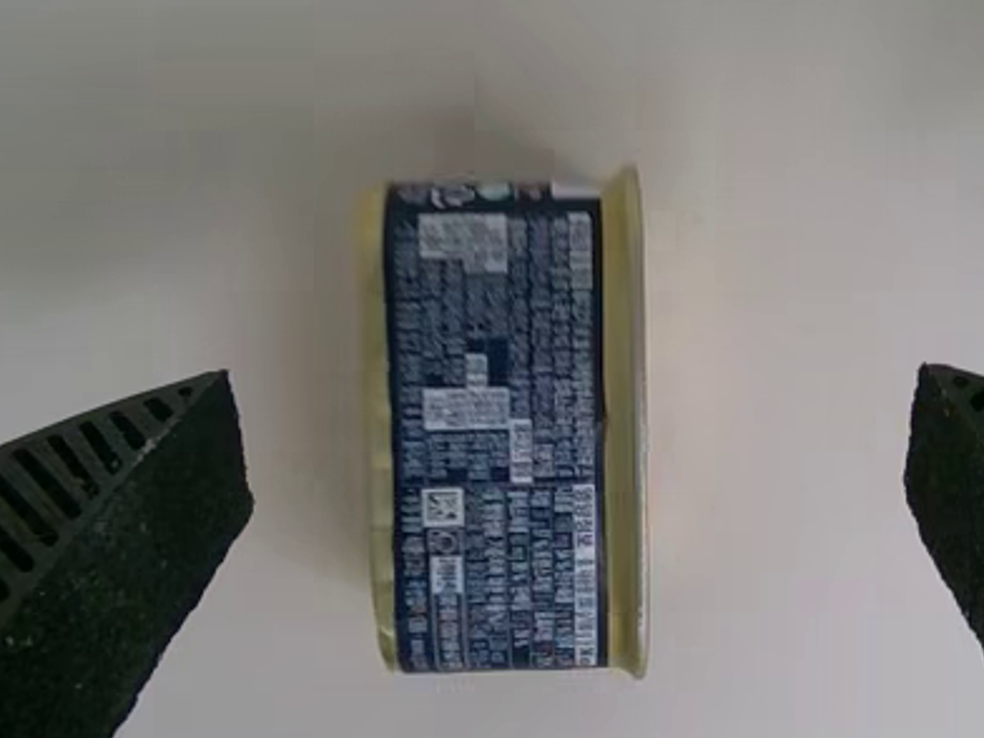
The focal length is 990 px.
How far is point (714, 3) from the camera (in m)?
0.23
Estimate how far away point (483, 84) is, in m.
0.22
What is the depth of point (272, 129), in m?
0.21
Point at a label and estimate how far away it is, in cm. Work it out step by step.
Location: (493, 267)
Edge pixels: (491, 183), (500, 668)
Size in pixels = √((500 - 491)² + (668 - 183)²) = 485 px
True size ≈ 8.6 cm
Depth = focal length · true size / size in pixels = 990 · 8.6 / 485 = 17.6 cm
